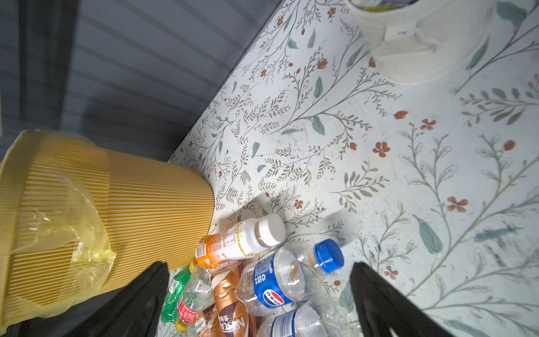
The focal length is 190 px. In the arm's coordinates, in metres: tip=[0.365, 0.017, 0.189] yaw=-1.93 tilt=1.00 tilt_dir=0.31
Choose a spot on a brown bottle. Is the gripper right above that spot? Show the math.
Brown bottle: at (236, 322)
Spot straight below the gripper: (362, 239)
Offset right in the picture ≈ -0.171 m
Offset up in the picture ≈ -0.113 m
Picture right, in the arm's axes = (cos(yaw), sin(yaw)) = (cos(-1.93), sin(-1.93)) = (-0.352, -0.936)
Picture up, in the arm's axes = (-sin(yaw), cos(yaw)) = (0.936, -0.352)
Move = offset right × picture right + offset up × picture up = -0.171 × (-0.352, -0.936) + (-0.113) × (0.936, -0.352) = (-0.046, 0.200) m
Goal = tip + move = (0.365, 0.017) + (-0.046, 0.200) = (0.319, 0.217) m
Distance to move = √((-0.046)² + 0.200²) = 0.205 m
Lined up (within 0.02 m)? 0.205 ≥ 0.02, so no
